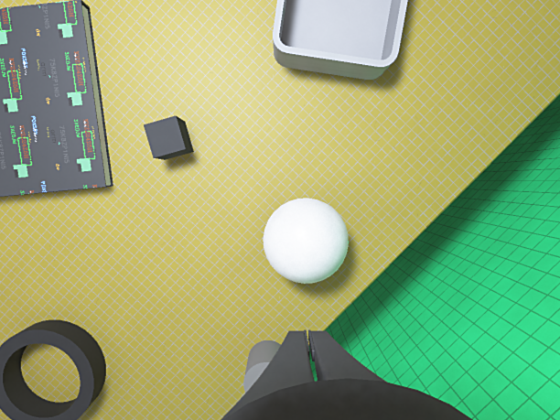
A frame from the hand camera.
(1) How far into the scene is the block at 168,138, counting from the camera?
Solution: 12.0 inches.
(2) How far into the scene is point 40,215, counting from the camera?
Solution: 13.4 inches.
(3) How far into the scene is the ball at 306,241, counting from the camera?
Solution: 10.6 inches.
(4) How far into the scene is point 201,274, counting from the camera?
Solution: 13.6 inches.
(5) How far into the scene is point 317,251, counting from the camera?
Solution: 10.6 inches.
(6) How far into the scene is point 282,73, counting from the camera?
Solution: 13.0 inches.
